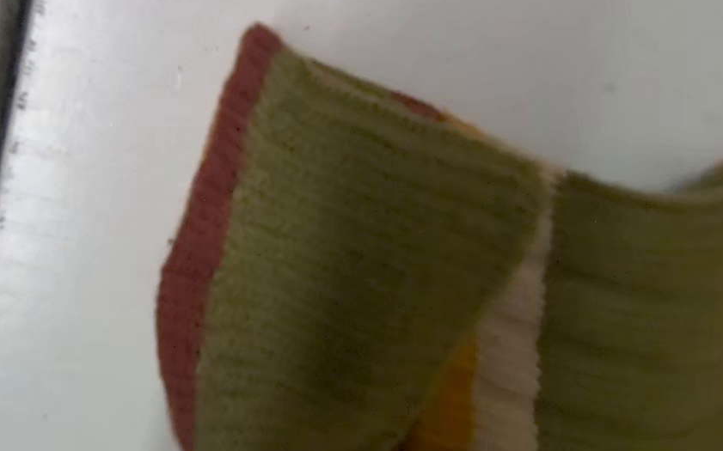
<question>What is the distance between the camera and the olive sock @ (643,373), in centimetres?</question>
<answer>approximately 11.7 cm</answer>
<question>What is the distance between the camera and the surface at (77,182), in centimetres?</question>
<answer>approximately 9.9 cm</answer>
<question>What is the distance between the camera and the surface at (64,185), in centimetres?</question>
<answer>approximately 9.8 cm</answer>
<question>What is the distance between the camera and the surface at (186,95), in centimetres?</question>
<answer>approximately 10.1 cm</answer>
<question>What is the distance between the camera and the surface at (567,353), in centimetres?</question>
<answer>approximately 11.3 cm</answer>
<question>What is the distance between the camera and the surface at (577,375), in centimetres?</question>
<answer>approximately 11.5 cm</answer>
